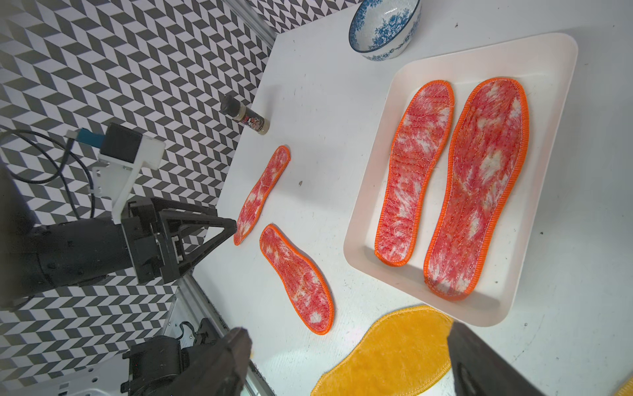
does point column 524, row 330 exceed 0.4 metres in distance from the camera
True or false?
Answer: false
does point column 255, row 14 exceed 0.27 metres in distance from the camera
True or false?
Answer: true
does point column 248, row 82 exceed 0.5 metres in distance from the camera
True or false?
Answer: true
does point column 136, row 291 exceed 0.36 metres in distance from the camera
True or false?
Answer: true
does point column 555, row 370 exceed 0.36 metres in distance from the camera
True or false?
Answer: false
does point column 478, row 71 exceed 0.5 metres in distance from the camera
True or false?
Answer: false
